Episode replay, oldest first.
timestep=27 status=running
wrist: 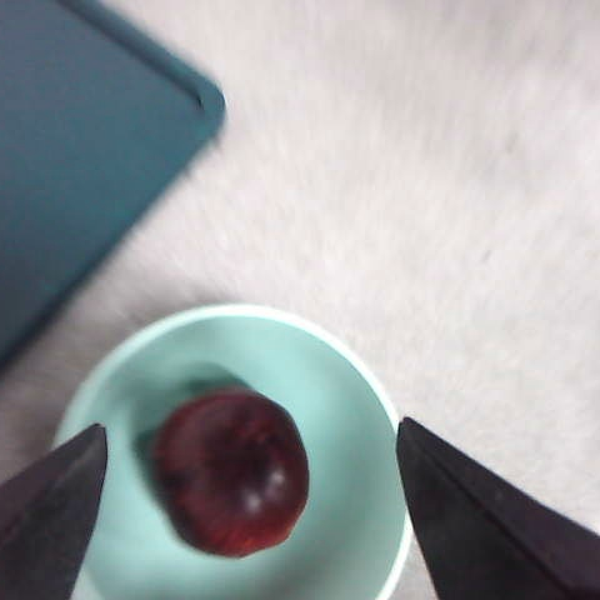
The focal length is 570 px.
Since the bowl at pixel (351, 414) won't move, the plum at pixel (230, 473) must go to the right in the image to meet it.
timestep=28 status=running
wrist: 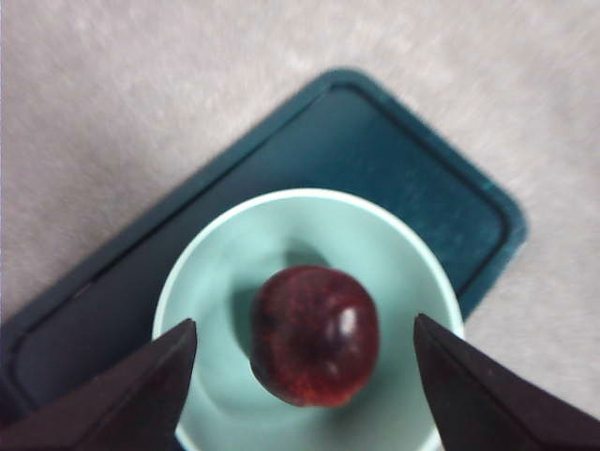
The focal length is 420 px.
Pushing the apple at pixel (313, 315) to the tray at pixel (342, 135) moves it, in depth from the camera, farther
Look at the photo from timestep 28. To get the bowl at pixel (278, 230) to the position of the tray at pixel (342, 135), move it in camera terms 0.037 m right, 0.059 m up and 0.055 m forward.
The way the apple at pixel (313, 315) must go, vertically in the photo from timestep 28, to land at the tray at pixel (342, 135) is up.
